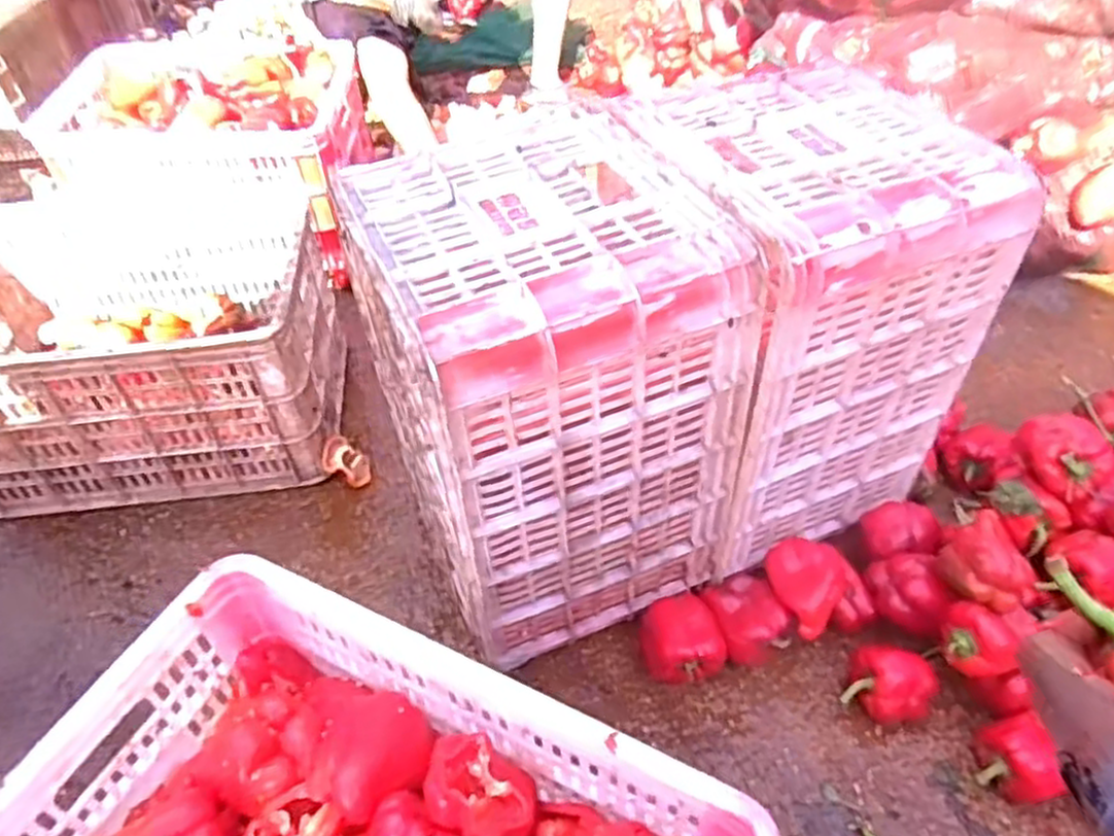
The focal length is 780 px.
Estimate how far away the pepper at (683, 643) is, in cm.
90.7
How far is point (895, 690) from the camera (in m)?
0.822
